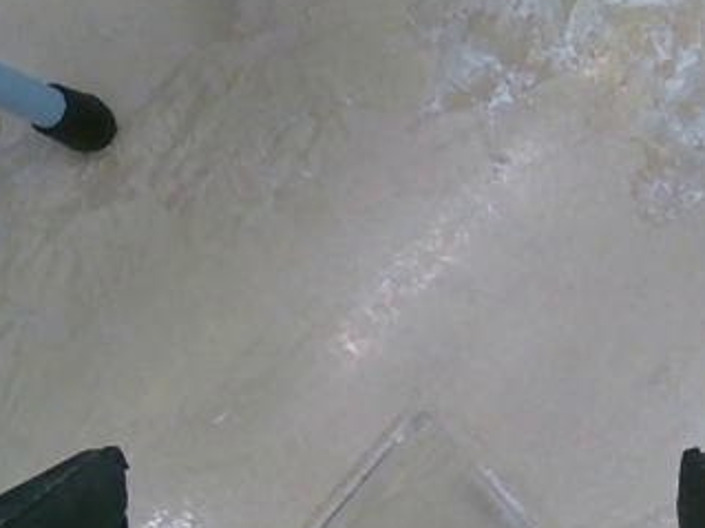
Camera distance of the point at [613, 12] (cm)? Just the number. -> 35.2
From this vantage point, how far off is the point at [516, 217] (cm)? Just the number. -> 34.0
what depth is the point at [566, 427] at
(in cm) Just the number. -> 32.7
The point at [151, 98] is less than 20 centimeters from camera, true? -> No.
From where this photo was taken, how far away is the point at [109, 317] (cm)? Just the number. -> 33.4
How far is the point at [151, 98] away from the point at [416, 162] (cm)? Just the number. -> 9.6
